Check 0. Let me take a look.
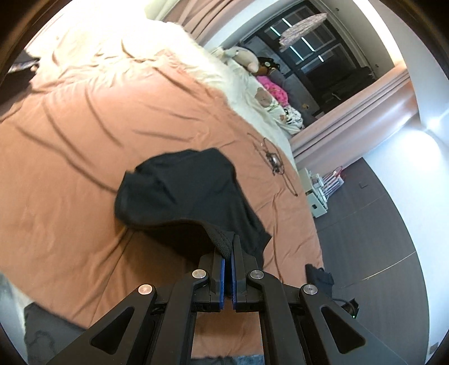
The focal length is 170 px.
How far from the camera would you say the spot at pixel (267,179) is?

68.0 cm.

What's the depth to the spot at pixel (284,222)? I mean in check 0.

62.6 cm.

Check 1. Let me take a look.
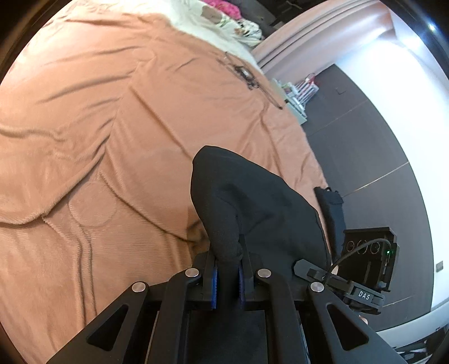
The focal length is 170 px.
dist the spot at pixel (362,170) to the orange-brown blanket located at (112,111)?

158.9 cm.

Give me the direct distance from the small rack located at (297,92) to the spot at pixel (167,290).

163.8 cm.

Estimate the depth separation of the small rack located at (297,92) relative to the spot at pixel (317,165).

51.5 cm.

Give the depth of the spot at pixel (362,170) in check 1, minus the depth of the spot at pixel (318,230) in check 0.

-48.9 cm.

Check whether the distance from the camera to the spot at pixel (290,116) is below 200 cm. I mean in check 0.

Yes.

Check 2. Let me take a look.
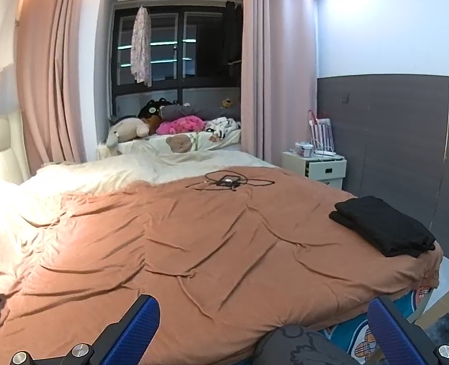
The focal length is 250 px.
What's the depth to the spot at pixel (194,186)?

109.1 cm.

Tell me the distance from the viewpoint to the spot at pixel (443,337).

51.7 cm.

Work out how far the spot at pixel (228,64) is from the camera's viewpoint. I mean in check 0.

117.8 cm.

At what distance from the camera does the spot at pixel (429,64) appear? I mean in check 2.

102.4 cm.

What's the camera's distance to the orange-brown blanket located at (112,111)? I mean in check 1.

18.5 cm.

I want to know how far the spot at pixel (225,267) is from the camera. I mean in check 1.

8.7 cm.

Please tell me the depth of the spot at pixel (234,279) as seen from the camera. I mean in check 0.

7.3 cm.

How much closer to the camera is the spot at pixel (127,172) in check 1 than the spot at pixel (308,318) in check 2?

21.1 cm.

